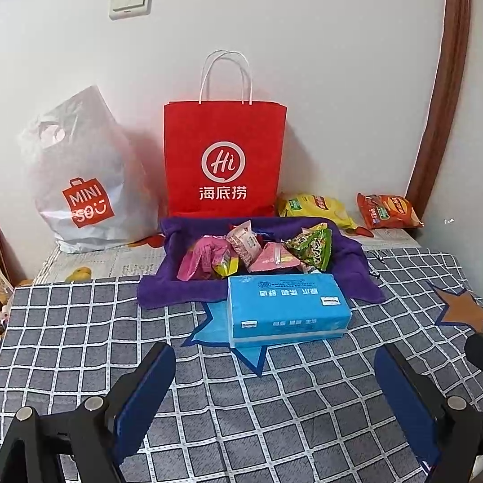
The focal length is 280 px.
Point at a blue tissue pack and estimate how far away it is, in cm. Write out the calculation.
Location: (287, 309)
Opposite edges: (227, 312), (347, 304)
Size in the image = sqrt((347 - 227)^2 + (312 - 304)^2) = 120 px
True size ≈ 15.7 cm
Distance from the camera = focal length * true size / size in the image = 280 * 15.7 / 120 = 36.6 cm
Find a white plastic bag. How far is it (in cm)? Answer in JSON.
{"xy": [87, 183], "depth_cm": 39.6}
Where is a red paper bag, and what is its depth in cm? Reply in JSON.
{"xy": [224, 157], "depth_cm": 49.3}
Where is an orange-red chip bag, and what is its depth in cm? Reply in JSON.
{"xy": [388, 210], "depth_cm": 70.1}
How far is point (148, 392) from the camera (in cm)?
8.3
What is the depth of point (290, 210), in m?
0.61
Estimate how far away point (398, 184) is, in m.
0.76
